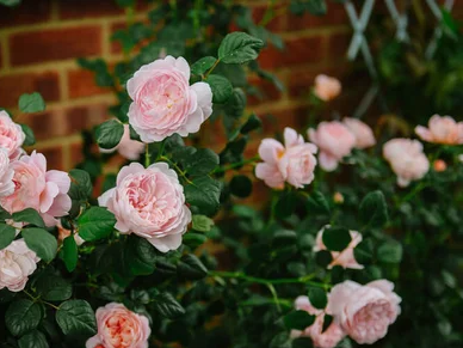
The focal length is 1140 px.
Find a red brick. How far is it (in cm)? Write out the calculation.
Pixel: (55, 44)
Edges: (10, 49), (102, 38)
Size in pixels = sqrt((102 - 10)^2 + (49 - 38)^2) = 93 px
Physical size: about 21.0 cm
Depth = focal length * physical size / size in pixels = 1140 * 21.0 / 93 = 257.4 cm
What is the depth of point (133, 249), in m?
1.752
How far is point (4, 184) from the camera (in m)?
1.619
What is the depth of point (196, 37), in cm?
235.9
